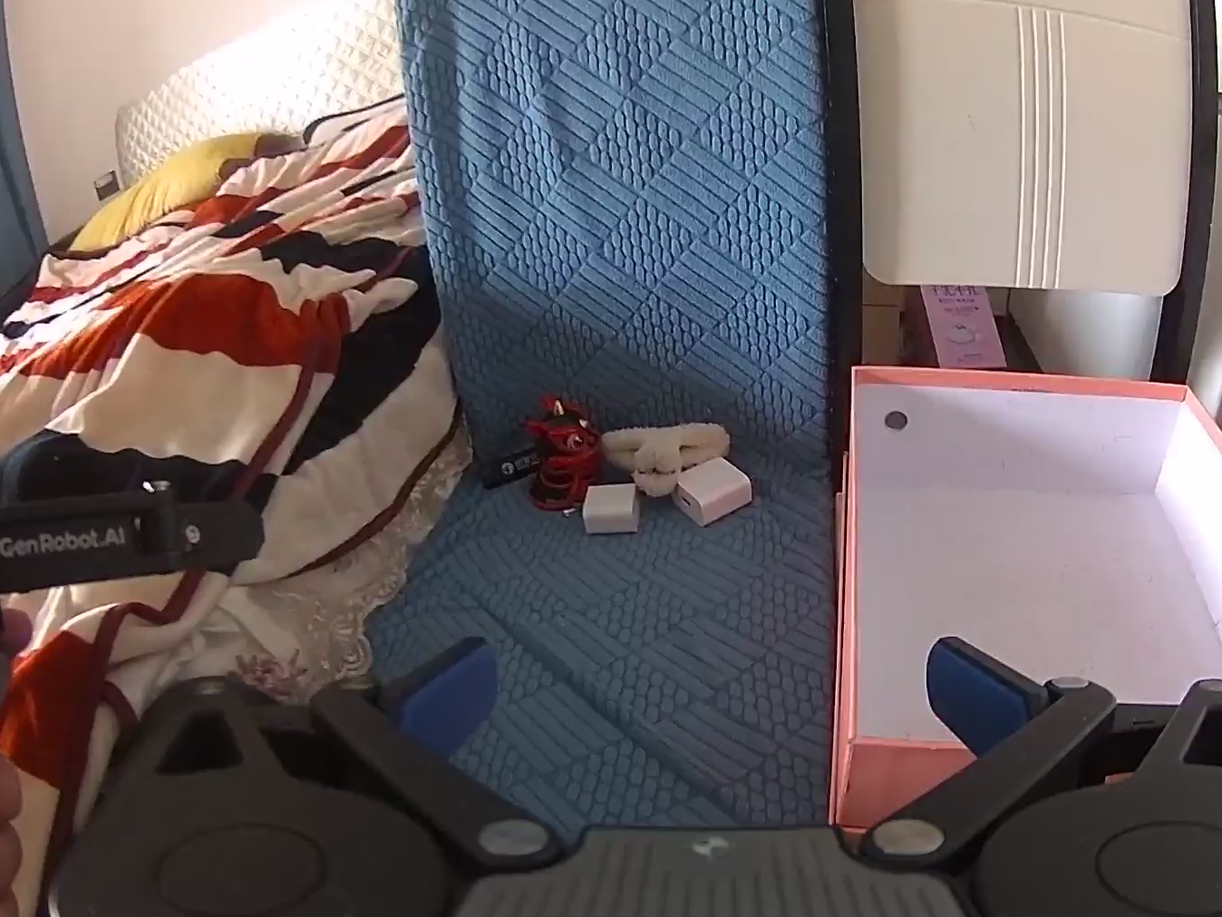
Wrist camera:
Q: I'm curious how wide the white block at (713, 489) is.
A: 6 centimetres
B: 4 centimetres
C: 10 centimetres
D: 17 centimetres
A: A: 6 centimetres
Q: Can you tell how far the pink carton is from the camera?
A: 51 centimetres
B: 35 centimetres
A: A: 51 centimetres
